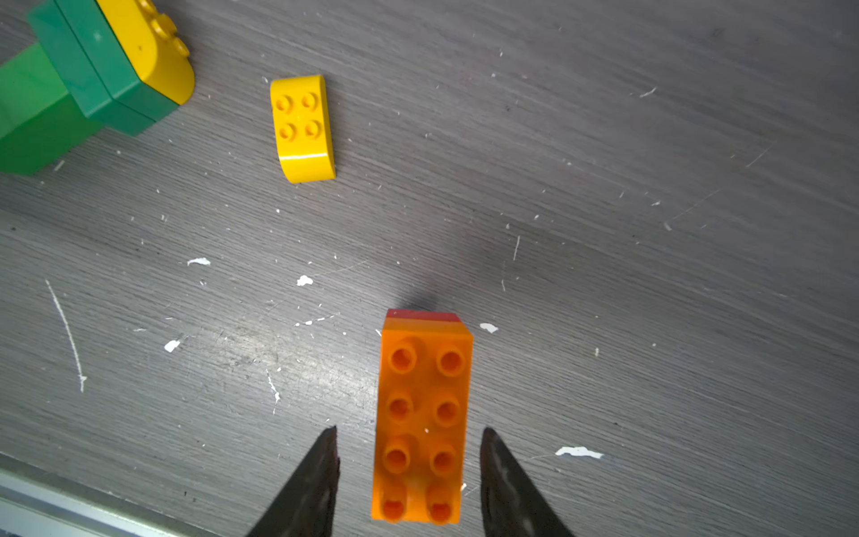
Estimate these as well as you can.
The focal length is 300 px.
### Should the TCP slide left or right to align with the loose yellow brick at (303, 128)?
I'd say left.

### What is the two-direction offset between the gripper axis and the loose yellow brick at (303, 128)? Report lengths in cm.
You'd move 7.1 centimetres to the left and 7.8 centimetres up.

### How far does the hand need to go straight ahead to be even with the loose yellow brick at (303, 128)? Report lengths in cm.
14.1 centimetres along the approach axis.

